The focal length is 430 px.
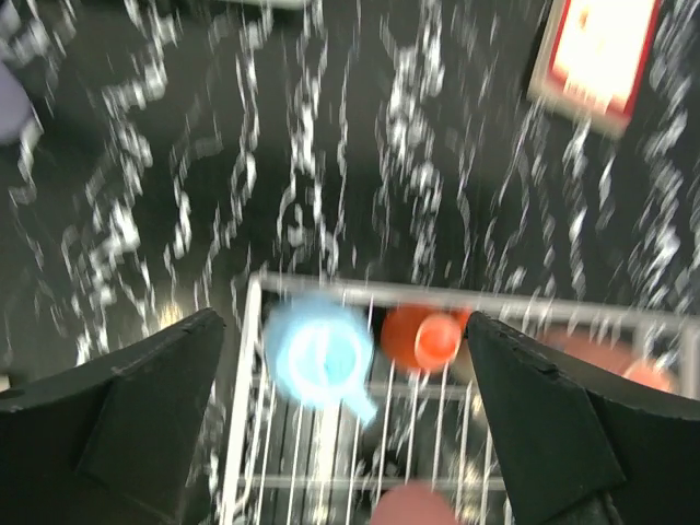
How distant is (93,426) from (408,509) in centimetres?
33.0

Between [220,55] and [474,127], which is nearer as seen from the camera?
[220,55]

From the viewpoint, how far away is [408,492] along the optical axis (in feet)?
1.219

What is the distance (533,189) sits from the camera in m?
0.477

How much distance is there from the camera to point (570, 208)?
485mm

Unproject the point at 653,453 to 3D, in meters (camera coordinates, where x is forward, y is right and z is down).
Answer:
(0.061, 0.044, 0.027)

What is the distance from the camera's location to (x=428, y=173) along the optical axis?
453 millimetres

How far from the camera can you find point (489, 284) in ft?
1.508

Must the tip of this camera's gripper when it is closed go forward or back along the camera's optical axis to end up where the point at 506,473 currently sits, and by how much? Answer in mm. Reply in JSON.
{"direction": "back", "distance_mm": 33}

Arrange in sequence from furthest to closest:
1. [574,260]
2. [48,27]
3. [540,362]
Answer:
[574,260] → [48,27] → [540,362]

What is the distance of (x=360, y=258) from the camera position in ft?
1.423

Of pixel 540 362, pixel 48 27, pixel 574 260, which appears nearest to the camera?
pixel 540 362

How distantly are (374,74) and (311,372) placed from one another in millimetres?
328

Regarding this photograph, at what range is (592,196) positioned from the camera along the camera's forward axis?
1.612ft

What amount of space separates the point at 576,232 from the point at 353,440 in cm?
33.7

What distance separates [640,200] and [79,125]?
0.610m

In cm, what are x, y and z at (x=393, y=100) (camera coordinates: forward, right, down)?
(45.1, 4.4, -17.6)

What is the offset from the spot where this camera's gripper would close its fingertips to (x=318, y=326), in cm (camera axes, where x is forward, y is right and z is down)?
(11.8, -1.9, 1.8)

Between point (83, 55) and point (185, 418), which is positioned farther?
point (83, 55)

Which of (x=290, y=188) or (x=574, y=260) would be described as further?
(x=574, y=260)

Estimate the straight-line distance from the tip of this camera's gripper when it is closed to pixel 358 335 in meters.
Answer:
0.125

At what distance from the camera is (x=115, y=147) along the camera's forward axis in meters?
0.395

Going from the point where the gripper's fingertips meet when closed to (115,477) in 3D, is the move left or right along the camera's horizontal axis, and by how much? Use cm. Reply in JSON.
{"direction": "left", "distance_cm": 4.4}

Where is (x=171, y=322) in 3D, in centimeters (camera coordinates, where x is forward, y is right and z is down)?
(39.6, -16.8, 5.2)

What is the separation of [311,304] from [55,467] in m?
0.220

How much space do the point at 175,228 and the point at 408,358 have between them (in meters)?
0.246

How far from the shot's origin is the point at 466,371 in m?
0.380
